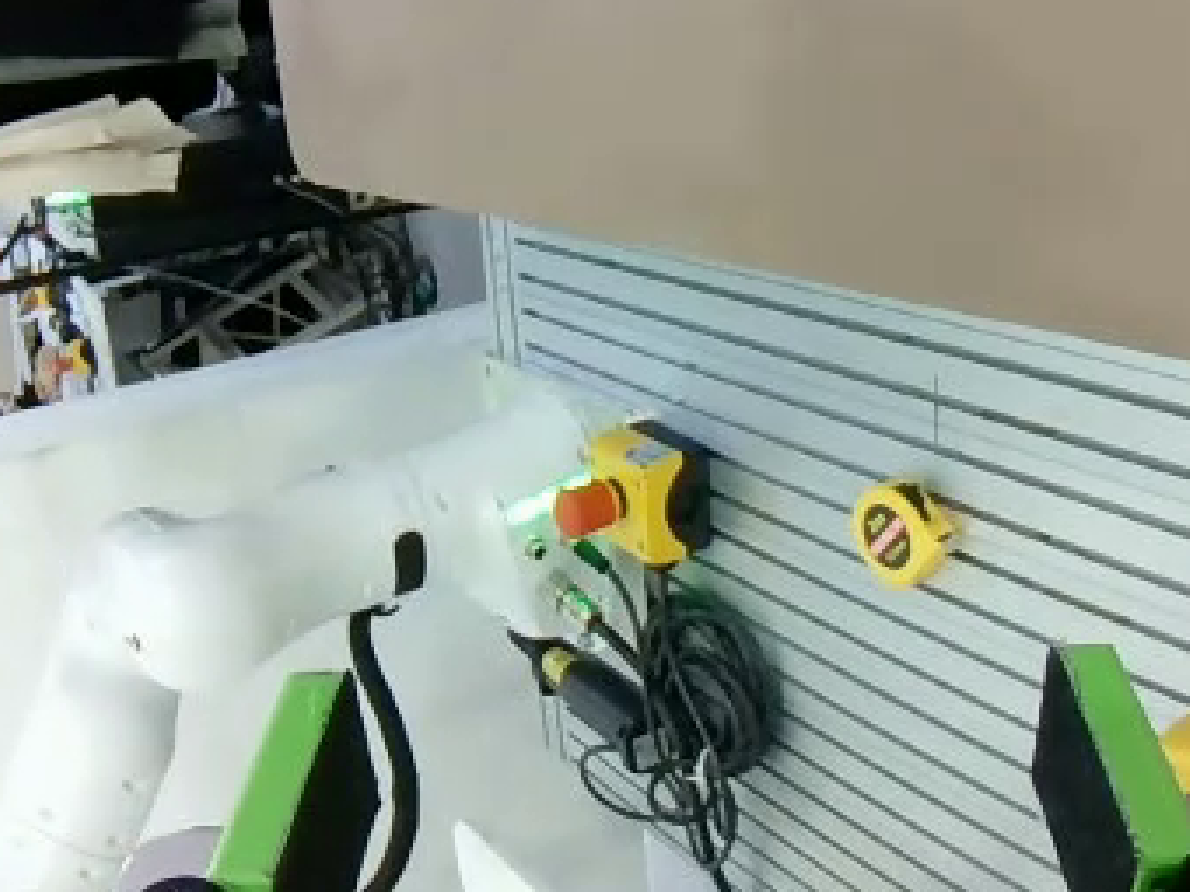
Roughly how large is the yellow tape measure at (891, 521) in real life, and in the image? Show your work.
Actual size ≈ 6.0 cm
Edge pixels: (865, 495), (937, 567)
Size in pixels = √((937 − 865)² + (567 − 495)²) = 102 px
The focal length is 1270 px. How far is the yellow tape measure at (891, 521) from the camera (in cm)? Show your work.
Distance from the camera = focal length × actual size / size in pixels = 1270 × 6.0 / 102 = 74.7 cm
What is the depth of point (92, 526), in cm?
182.1
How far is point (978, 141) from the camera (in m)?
0.45
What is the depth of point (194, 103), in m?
1.81
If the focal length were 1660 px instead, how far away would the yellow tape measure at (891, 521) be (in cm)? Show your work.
Distance from the camera = focal length × actual size / size in pixels = 1660 × 6.0 / 102 = 97.6 cm
